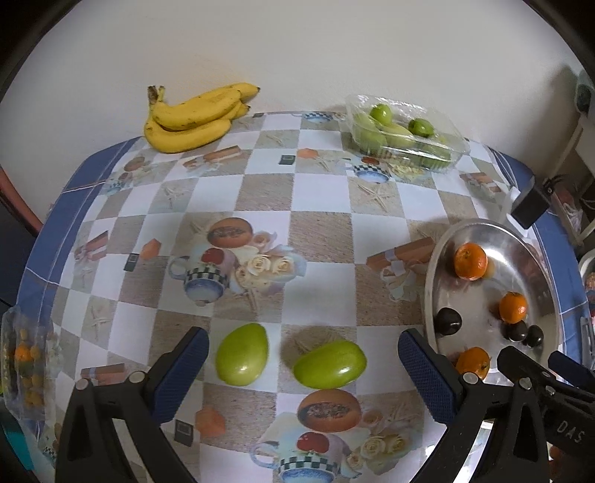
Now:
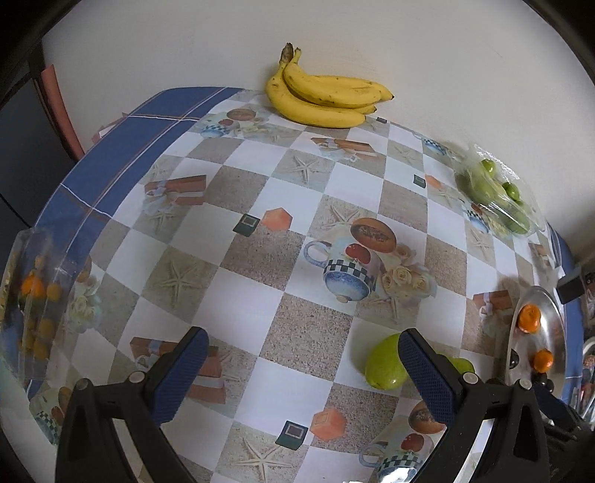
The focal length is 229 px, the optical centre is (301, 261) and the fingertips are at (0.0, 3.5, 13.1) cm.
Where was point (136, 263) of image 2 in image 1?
[75, 314]
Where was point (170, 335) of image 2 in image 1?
[99, 361]
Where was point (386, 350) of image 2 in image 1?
[229, 345]
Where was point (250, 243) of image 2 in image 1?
[133, 276]
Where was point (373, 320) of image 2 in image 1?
[230, 316]
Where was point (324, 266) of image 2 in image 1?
[183, 278]
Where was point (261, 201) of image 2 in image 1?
[141, 238]
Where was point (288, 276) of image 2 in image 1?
[159, 295]
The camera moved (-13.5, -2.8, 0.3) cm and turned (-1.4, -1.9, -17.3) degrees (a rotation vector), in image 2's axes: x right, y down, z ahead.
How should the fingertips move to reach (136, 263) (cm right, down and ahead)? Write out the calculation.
In image 1: (75, 314)
Lens distortion: too large to triangulate
Estimated depth: about 19.8 cm
Right of the camera: about -17.6 cm
Down from the camera: about 0.1 cm
Offset = (right, down, depth) - fingertips = (-17.6, 0.1, 19.8) - (0.0, 3.5, 13.1) = (-17.6, -3.4, 6.7) cm
Between the fingers? no
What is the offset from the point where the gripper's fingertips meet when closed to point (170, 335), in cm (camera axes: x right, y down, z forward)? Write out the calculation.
In image 1: (99, 361)
Lens distortion: too large to triangulate
Estimated depth: about 17.3 cm
Right of the camera: about -11.7 cm
Down from the camera: about 6.6 cm
Offset = (right, down, depth) - fingertips = (-11.7, 6.6, 17.3) - (0.0, 3.5, 13.1) = (-11.7, 3.1, 4.2) cm
Between the fingers? no
